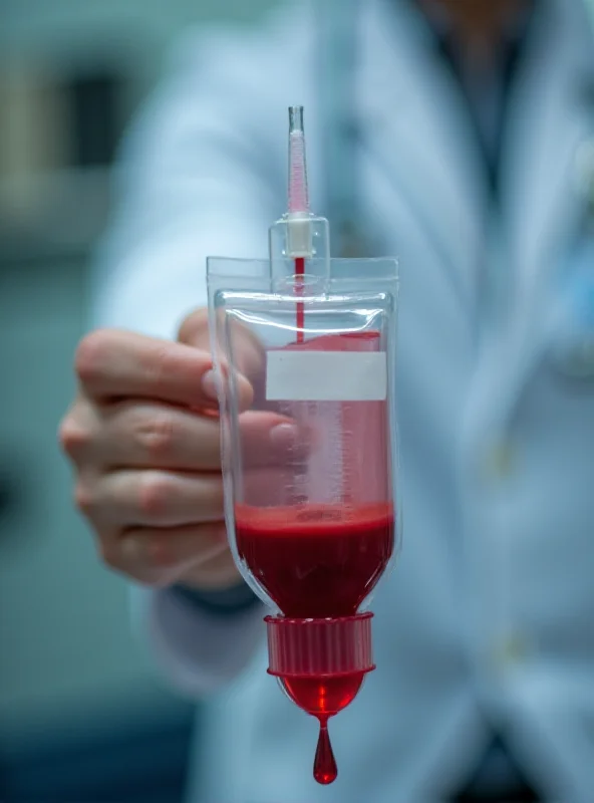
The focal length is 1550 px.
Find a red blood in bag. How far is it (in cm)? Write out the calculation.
Pixel: (315, 554)
Opposite edges: (239, 552), (389, 558)
Size in the image = sqrt((389 - 239)^2 + (558 - 552)^2) = 150 px
True size ≈ 5.8 cm
Depth = focal length * true size / size in the image = 1550 * 5.8 / 150 = 59.9 cm
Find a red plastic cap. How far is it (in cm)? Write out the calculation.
Pixel: (319, 645)
Opposite edges: (268, 647), (370, 643)
Size in the image = sqrt((370 - 268)^2 + (647 - 643)^2) = 102 px
True size ≈ 4.0 cm
Depth = focal length * true size / size in the image = 1550 * 4.0 / 102 = 60.8 cm
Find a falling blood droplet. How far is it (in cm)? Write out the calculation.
Pixel: (324, 758)
Opposite edges: (323, 722), (325, 784)
Size in the image = sqrt((325 - 323)^2 + (784 - 722)^2) = 62 px
True size ≈ 2.4 cm
Depth = focal length * true size / size in the image = 1550 * 2.4 / 62 = 60.0 cm
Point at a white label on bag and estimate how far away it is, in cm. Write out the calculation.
Pixel: (326, 376)
Opposite edges: (266, 376), (386, 376)
Size in the image = 386 - 266 = 120 px
True size ≈ 4.6 cm
Depth = focal length * true size / size in the image = 1550 * 4.6 / 120 = 59.4 cm
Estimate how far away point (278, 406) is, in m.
0.601
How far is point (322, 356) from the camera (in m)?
0.593
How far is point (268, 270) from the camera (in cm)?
64.2
